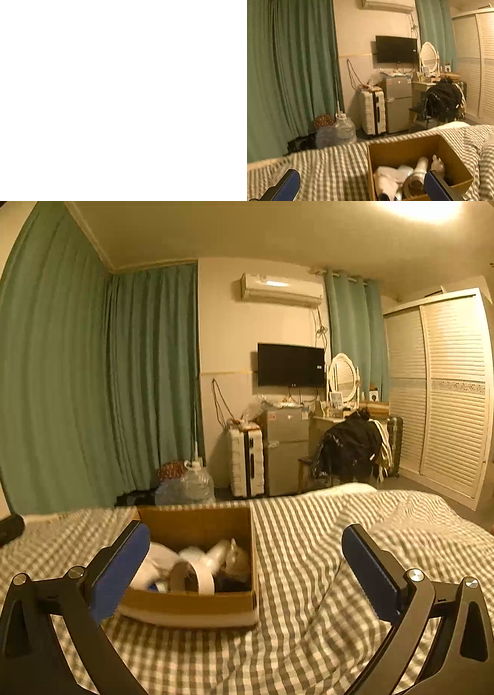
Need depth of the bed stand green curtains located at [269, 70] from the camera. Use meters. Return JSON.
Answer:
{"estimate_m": 1.60}
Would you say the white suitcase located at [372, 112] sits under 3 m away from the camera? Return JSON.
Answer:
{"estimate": true}
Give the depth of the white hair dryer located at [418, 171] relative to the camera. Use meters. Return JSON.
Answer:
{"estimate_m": 0.35}
